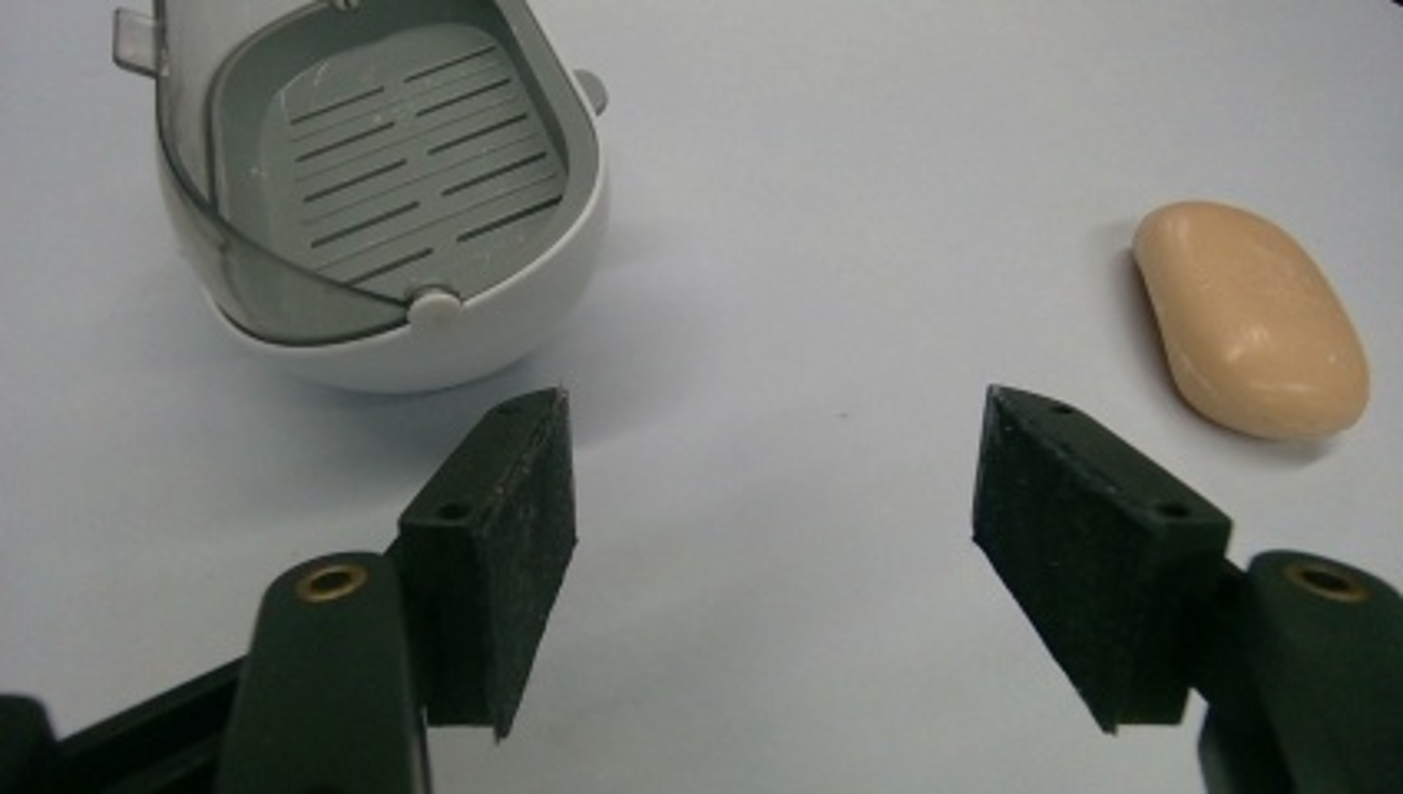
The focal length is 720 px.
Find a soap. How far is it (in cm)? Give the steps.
Pixel: (1249, 319)
Edges: (1162, 350), (1335, 292)
Size in the image = sqrt((1335 - 1162)^2 + (350 - 292)^2) = 182 px
True size ≈ 5.6 cm
Depth = focal length * true size / size in the image = 720 * 5.6 / 182 = 22.2 cm
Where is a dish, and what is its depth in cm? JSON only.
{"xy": [382, 200], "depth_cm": 17.0}
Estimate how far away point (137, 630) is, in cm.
13.5
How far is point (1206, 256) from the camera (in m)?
0.218
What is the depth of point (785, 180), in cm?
24.7
